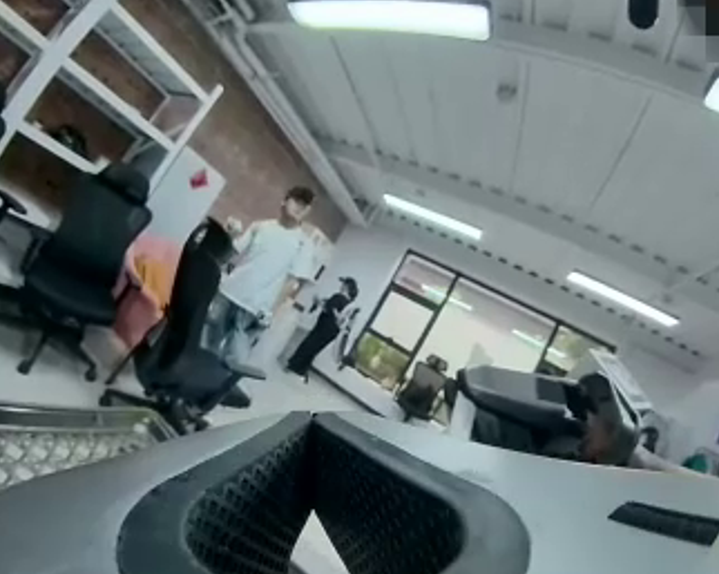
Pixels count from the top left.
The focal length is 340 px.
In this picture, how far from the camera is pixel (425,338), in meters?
5.00
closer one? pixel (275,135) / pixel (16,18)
pixel (16,18)
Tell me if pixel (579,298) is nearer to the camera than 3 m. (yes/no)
No
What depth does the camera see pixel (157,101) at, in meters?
2.07
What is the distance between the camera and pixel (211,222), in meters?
1.35
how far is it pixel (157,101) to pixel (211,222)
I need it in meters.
1.62
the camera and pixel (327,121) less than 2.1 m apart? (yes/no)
No
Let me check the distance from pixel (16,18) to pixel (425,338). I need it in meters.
5.29
